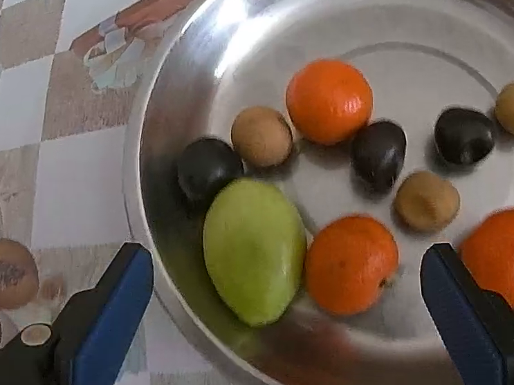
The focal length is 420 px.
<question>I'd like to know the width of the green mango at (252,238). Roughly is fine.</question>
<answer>0.04 m or so.</answer>
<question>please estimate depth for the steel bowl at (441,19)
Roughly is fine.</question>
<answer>About 0.21 m from the camera.</answer>
